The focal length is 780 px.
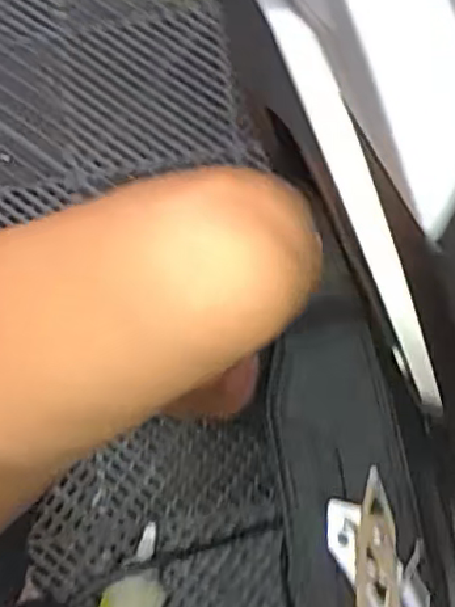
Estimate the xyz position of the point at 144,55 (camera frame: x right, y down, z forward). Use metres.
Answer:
(-0.108, -0.319, 0.995)

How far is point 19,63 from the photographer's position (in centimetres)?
103.1

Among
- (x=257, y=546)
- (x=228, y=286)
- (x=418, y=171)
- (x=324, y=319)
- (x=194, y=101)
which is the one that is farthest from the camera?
(x=194, y=101)

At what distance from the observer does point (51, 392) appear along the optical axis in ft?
1.295

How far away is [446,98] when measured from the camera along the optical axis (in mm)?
277

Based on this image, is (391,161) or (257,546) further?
(257,546)

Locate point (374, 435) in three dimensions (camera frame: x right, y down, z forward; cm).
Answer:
(11.0, 9.7, 59.6)

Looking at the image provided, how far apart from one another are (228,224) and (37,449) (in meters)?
0.157

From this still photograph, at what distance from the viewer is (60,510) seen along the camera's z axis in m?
0.930

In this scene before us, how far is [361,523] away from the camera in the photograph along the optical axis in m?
0.598

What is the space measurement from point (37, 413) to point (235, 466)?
0.527 metres

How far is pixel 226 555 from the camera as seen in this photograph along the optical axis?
0.880m

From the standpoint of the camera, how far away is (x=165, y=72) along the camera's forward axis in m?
0.986

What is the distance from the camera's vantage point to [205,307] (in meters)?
0.367

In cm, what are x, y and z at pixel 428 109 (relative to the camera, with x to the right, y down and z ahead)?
(7.6, -7.4, 28.6)

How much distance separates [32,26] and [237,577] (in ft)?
2.352

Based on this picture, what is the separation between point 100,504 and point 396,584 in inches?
16.54

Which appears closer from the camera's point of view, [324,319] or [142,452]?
[324,319]

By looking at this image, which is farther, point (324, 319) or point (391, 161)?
point (324, 319)

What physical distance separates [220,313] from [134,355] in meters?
0.045

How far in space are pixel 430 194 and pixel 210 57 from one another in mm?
730

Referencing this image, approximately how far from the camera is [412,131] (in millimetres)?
297

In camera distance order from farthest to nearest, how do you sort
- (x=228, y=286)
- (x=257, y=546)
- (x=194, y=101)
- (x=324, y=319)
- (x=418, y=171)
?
(x=194, y=101) > (x=257, y=546) > (x=324, y=319) > (x=228, y=286) > (x=418, y=171)
